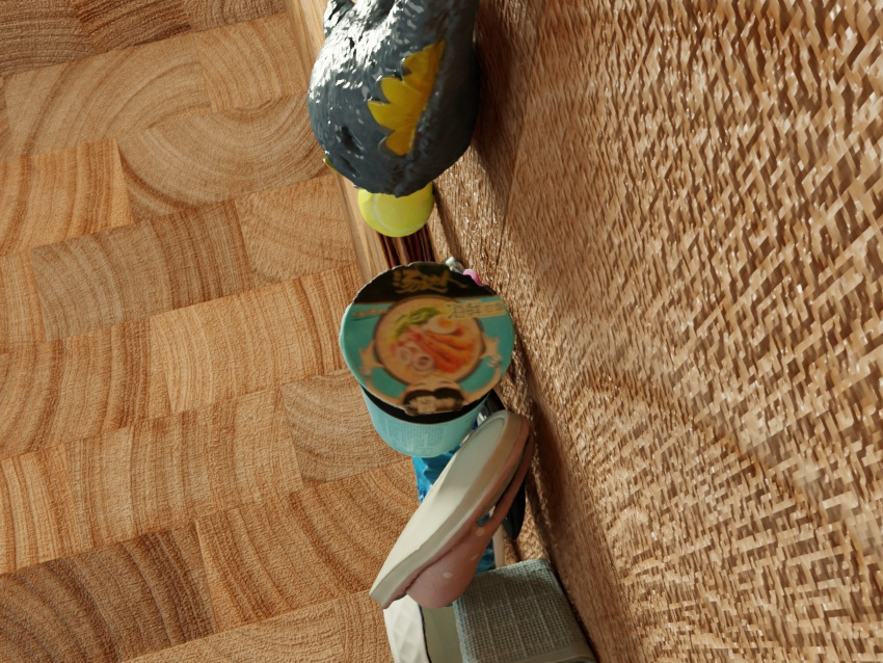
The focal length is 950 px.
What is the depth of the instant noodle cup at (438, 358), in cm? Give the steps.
Edges: (427, 261), (427, 458)
True size across the view ≈ 13.5 cm
Size in pixels = 458 − 261 = 197 px
Distance from the camera = focal length × true size ÷ size in pixels = 950 × 13.5 ÷ 197 = 65.1 cm
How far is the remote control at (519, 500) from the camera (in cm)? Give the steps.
Edges: (493, 391), (519, 534)
True size across the view ≈ 11.3 cm
Size in pixels = √((519 − 493)² + (534 − 391)²) = 145 px
Distance from the camera = focal length × true size ÷ size in pixels = 950 × 11.3 ÷ 145 = 74.0 cm
